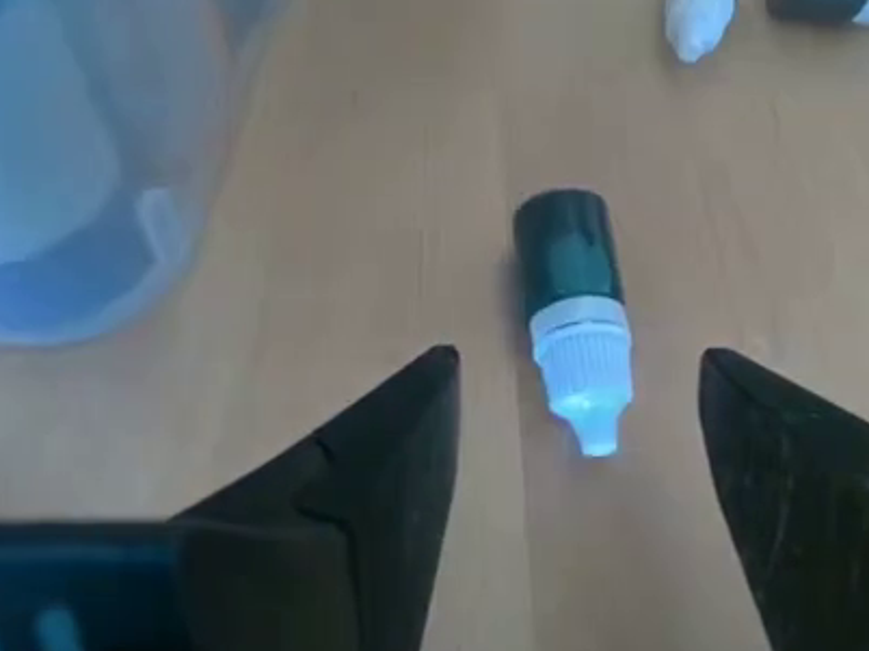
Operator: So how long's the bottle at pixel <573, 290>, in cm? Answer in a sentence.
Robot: The physical length of the bottle at pixel <573, 290> comes to roughly 5.0 cm.
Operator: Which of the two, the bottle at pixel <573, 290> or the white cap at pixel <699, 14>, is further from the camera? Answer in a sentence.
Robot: Between the bottle at pixel <573, 290> and the white cap at pixel <699, 14>, the one lying at greater depth is the white cap.
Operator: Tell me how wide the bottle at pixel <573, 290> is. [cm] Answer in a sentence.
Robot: A gripper closing on the bottle at pixel <573, 290> needs an opening of about 1.7 cm.
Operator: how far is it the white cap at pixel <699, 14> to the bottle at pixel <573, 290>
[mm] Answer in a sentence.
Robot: The Euclidean distance from the white cap at pixel <699, 14> to the bottle at pixel <573, 290> measures 93 mm.
